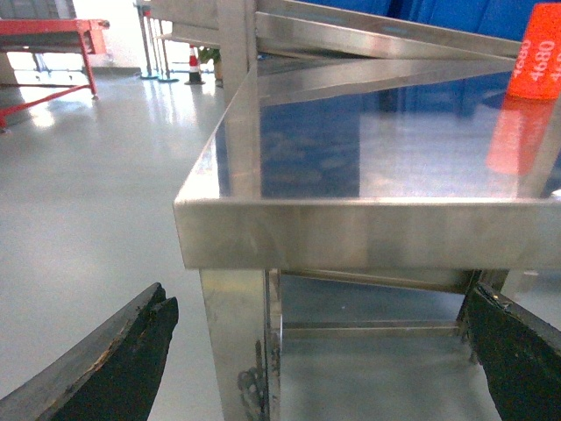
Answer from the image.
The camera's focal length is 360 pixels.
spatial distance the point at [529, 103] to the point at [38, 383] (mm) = 419
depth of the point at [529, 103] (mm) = 340
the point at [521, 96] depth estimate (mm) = 363
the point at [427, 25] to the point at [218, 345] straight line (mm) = 703
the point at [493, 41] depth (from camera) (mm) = 681
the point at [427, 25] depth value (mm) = 670
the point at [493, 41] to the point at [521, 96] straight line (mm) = 418
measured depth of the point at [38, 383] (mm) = 63
